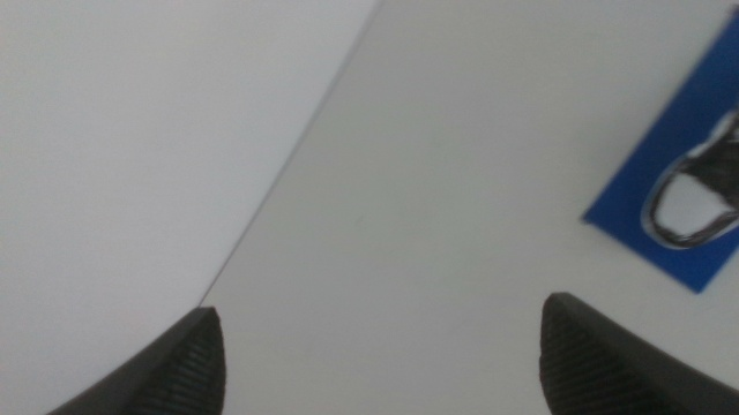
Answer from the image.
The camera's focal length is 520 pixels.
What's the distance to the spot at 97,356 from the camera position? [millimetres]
I'd say 549 millimetres.

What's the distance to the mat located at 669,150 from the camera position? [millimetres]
I'd say 408 millimetres.

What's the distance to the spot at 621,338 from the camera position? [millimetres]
I'd say 95 millimetres.

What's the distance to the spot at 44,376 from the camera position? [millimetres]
I'd say 510 millimetres.

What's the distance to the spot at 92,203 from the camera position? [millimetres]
I'd say 448 millimetres.

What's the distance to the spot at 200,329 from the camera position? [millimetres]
I'd say 105 millimetres.

